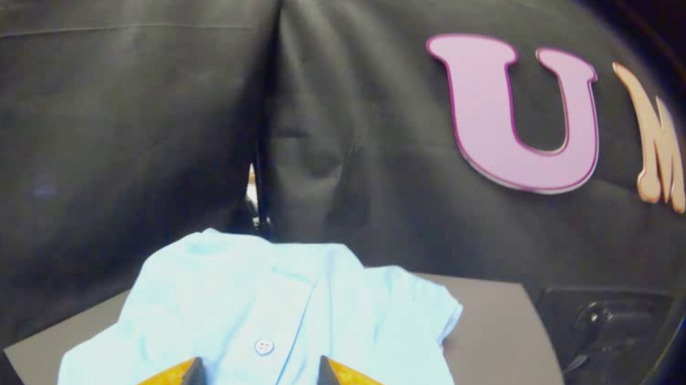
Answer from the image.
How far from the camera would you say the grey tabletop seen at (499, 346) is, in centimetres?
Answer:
17.1 centimetres
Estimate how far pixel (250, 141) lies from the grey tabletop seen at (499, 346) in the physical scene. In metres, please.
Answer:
0.406 metres
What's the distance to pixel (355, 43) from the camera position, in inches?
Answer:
16.6 inches
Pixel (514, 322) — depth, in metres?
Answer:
0.200 metres
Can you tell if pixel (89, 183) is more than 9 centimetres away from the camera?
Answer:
yes
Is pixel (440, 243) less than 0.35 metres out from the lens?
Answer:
no
